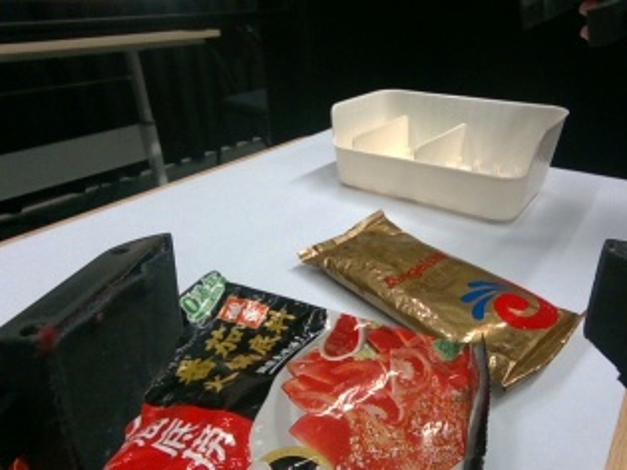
- The box — real length? (in m) Just the number.
= 0.236
- Checking: how far is the gold packet from my camera right now? (in m) Just the number.
= 0.291
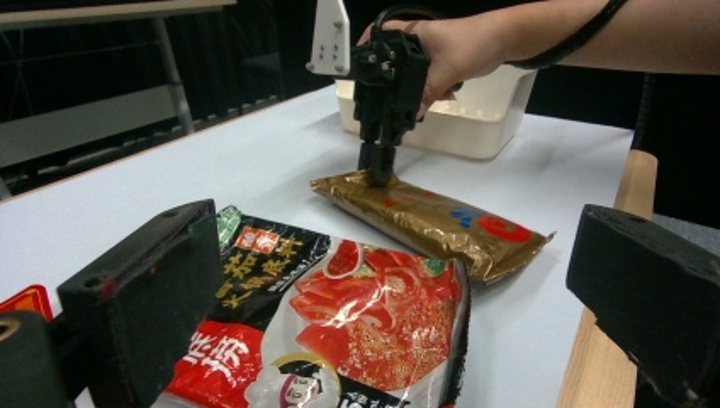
- The gold packet — real length? (in m) Just the number.
= 0.199
- Checking: how far is the box from my camera right now? (in m) Just the number.
= 0.404
